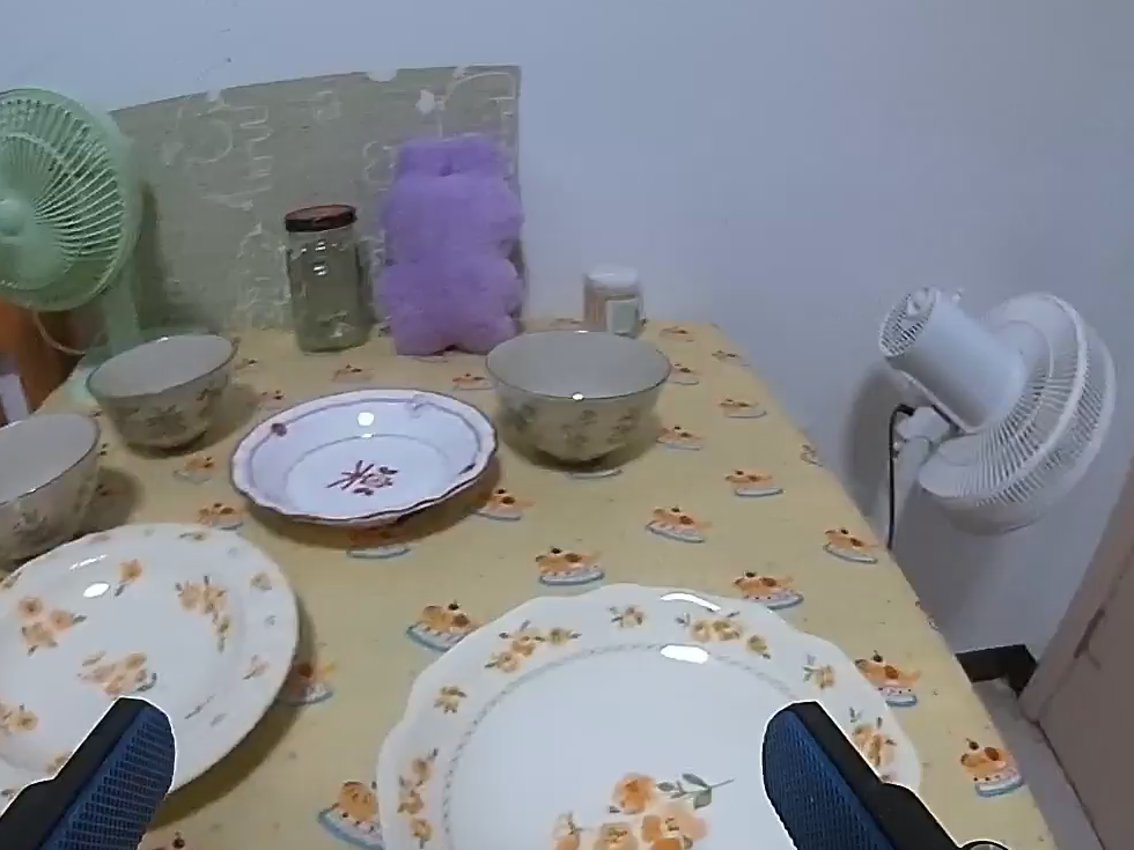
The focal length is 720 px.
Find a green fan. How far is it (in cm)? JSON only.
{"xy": [43, 193], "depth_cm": 47.7}
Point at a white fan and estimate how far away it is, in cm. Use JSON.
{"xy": [1014, 392], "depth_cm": 57.4}
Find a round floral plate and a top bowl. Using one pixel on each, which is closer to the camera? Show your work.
Round floral plate: pixel (583, 835), depth ≈ 25.5 cm
Top bowl: pixel (596, 371), depth ≈ 52.1 cm
Comparison: 25.5 < 52.1
Closer to the camera: round floral plate
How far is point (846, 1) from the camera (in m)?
0.55
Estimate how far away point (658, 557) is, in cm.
40.7
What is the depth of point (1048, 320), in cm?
55.3
